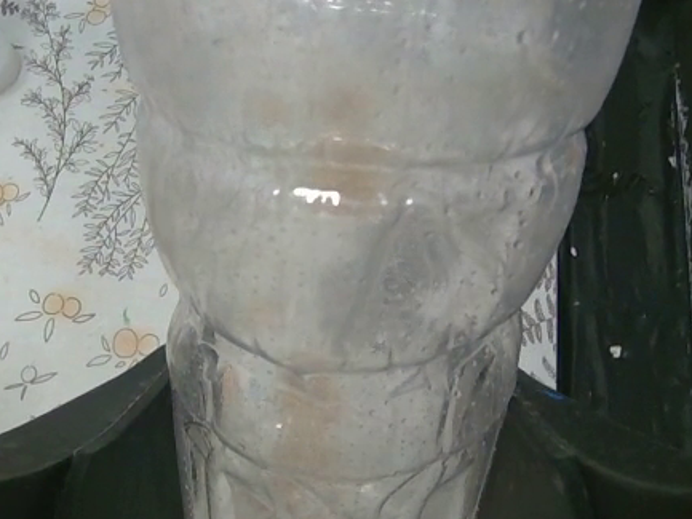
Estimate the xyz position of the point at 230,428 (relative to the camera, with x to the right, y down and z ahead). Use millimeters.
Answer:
(-15, 22, 82)

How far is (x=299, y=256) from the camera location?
0.204 ft

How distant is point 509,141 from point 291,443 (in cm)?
4.4

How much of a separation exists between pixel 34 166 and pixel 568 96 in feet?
0.933

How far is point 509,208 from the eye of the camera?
66 millimetres

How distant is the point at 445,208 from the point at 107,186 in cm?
26.2

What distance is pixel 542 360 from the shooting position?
29.4 cm

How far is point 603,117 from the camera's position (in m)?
0.343

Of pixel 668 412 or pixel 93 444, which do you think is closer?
pixel 93 444

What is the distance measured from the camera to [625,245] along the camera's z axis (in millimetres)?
321

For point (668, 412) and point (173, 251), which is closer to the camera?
point (173, 251)

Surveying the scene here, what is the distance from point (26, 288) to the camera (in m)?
0.274

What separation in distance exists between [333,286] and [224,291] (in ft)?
0.041

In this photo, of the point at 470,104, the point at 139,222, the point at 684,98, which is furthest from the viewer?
the point at 684,98

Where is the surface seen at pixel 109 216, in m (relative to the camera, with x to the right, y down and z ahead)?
(-0.109, -0.020, 0.288)

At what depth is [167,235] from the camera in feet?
0.229

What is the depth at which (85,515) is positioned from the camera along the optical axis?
0.070 m

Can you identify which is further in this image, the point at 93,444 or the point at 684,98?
the point at 684,98

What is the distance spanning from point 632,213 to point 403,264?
0.983 feet

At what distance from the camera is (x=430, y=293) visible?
67 mm

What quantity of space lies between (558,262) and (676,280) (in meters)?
0.063

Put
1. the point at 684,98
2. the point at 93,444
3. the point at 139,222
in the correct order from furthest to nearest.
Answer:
the point at 684,98
the point at 139,222
the point at 93,444

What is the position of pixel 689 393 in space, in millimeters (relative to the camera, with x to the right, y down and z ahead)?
(165, 64, 299)
